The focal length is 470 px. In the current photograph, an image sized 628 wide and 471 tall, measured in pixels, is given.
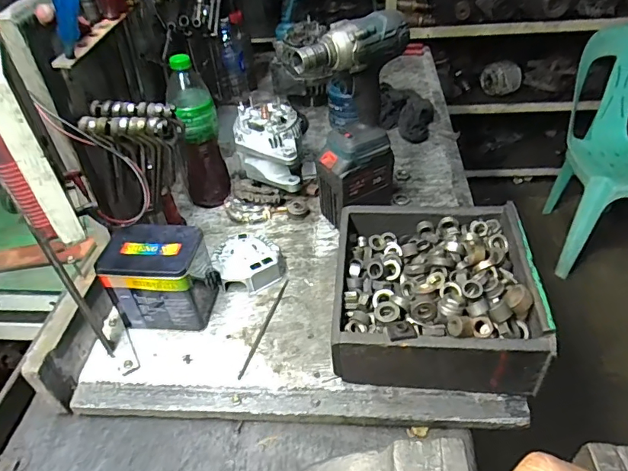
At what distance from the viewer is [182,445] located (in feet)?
1.96

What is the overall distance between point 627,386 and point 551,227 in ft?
2.67

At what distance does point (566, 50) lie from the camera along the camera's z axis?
199.5 centimetres

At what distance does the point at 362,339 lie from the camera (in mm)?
544

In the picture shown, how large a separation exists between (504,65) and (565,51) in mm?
248

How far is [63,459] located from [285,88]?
83.3 centimetres

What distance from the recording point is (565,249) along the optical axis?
1913mm

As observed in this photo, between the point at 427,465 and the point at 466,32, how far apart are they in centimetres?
190.9

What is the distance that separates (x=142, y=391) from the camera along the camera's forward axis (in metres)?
0.62

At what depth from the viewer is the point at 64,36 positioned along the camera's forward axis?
500 mm

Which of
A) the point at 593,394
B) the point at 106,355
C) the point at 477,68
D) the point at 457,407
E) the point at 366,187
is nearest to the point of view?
the point at 457,407

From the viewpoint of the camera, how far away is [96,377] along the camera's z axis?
0.64 meters

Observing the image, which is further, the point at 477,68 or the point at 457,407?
the point at 477,68

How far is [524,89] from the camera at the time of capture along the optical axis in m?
2.14

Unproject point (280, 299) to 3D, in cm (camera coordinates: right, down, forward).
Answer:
(-5.0, 9.7, 71.7)

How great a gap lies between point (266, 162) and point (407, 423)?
19.40 inches

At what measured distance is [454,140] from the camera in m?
1.02

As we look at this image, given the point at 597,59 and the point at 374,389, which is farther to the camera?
the point at 597,59

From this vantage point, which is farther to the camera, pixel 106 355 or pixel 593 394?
pixel 593 394

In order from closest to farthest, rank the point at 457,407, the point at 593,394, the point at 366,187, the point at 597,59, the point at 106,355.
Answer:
the point at 457,407, the point at 106,355, the point at 366,187, the point at 593,394, the point at 597,59

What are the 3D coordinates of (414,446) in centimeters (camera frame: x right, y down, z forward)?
(6.4, 13.5, 30.2)

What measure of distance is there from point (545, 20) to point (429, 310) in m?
1.72

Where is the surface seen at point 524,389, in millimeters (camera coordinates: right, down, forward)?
(258, 188, 579)
